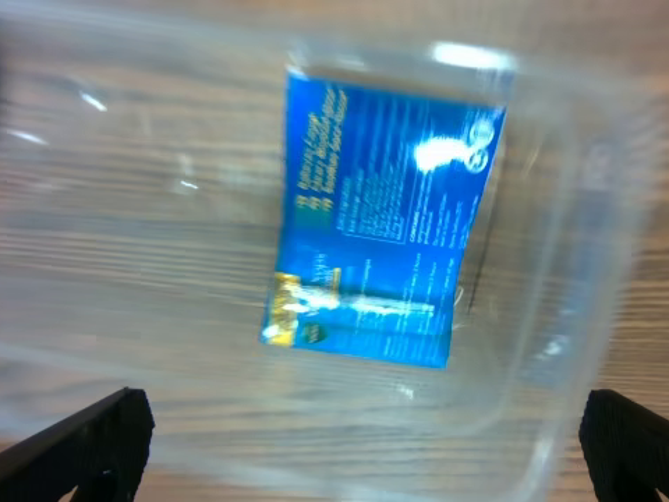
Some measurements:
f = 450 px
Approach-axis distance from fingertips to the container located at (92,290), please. 13.9cm.
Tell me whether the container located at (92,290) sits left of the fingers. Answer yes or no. Yes.
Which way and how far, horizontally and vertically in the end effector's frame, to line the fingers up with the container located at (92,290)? 14.5cm left; 5.0cm down.
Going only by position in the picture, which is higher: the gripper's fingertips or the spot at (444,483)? The gripper's fingertips.
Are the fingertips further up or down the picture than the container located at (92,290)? Down.
